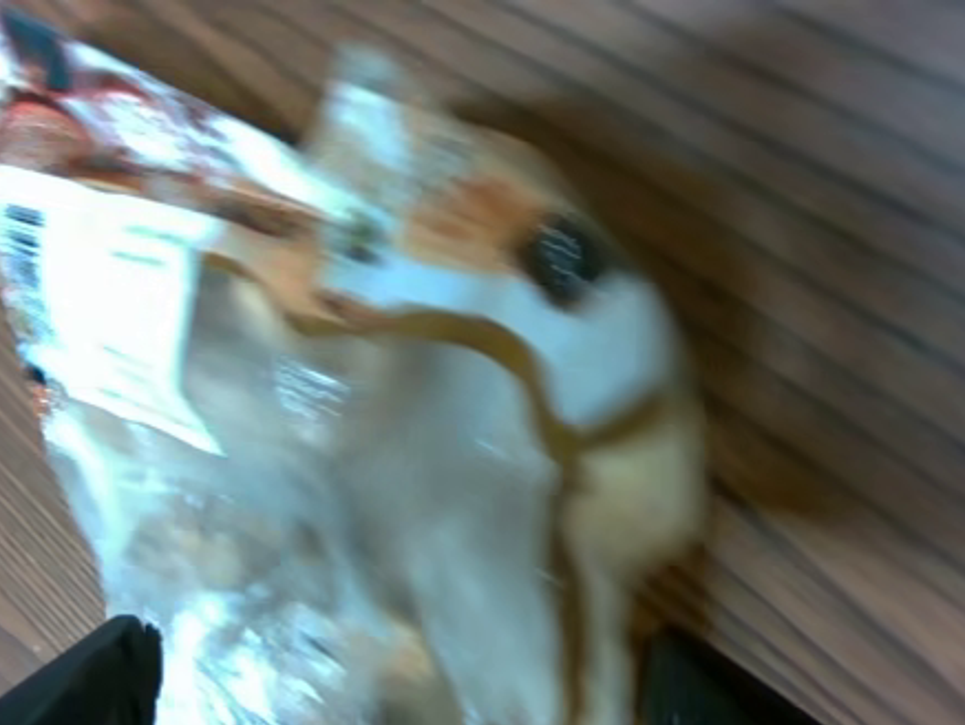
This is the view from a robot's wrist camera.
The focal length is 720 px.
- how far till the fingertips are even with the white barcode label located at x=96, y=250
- 0.043 m
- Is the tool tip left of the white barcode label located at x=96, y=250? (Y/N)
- N
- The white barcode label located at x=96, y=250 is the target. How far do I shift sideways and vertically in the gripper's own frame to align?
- left 0.052 m; up 0.044 m
